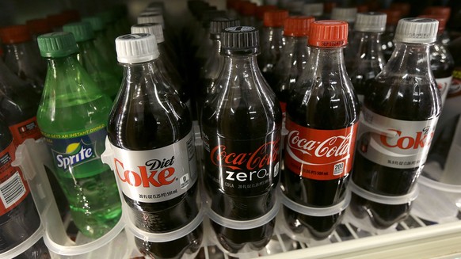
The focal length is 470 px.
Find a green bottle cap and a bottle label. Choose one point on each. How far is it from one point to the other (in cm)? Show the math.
Green bottle cap: at (57, 44), depth ~ 37.9 cm
Bottle label: at (157, 171), depth ~ 36.9 cm
Gap in the image plane ~ 13.2 cm
Depth gap = 37.9 - 36.9 = 1.0 cm
Straight-line distance = sqrt(gap in the image plane**2 + depth gap**2) = sqrt(13.2**2 + 1.0**2) = 13.2 cm
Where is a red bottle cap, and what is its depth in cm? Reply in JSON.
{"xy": [328, 33], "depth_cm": 36.2}
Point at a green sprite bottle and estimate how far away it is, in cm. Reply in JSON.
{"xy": [78, 136], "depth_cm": 40.1}
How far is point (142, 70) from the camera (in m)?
0.378
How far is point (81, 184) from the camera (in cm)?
43.9
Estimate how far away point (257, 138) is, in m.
0.374
